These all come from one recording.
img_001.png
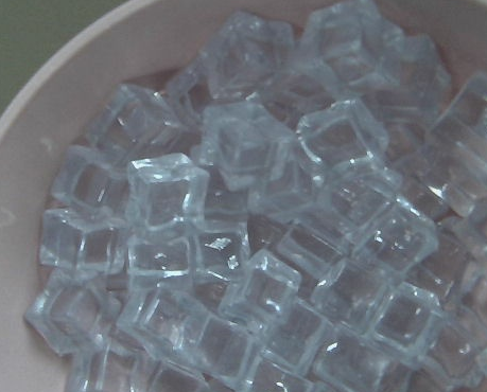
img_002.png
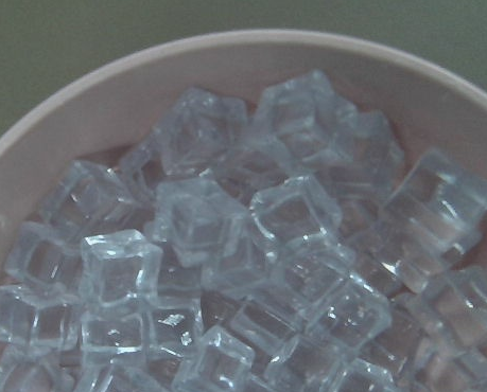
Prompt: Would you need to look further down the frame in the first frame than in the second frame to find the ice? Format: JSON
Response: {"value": "no"}

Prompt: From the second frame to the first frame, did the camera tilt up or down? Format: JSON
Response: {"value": "down"}

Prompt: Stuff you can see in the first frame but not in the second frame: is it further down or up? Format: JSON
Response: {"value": "down"}

